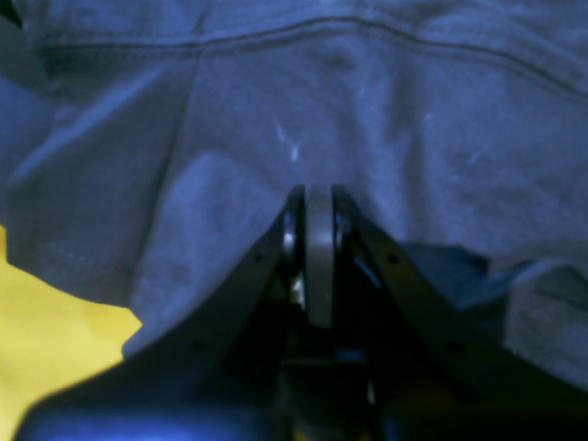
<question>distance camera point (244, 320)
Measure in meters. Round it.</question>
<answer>0.06 m</answer>
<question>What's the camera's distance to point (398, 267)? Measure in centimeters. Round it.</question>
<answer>8 cm</answer>
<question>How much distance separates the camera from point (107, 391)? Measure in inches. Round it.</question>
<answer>2 in</answer>
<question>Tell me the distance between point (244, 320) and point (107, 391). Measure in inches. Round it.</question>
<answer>1 in</answer>
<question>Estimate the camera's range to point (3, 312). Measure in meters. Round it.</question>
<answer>0.15 m</answer>
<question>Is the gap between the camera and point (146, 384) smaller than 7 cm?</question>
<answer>yep</answer>
